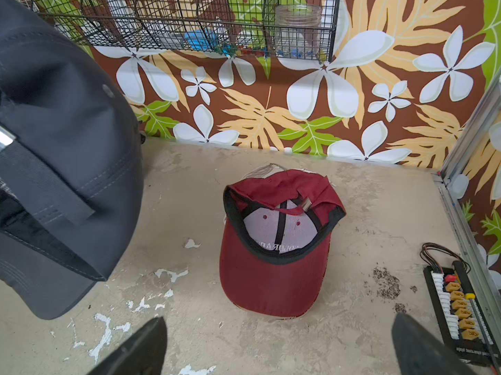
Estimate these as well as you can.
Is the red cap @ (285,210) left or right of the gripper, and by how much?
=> 0.010 meters to the right
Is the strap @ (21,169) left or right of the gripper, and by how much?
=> 0.181 meters to the left
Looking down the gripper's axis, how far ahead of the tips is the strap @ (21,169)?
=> approximately 0.089 meters
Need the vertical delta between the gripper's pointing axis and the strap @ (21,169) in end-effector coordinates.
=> 0.033 meters up
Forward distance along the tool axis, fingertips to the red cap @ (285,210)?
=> approximately 0.313 meters
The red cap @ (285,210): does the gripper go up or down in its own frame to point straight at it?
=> down
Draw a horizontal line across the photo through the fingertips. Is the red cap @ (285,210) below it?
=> no
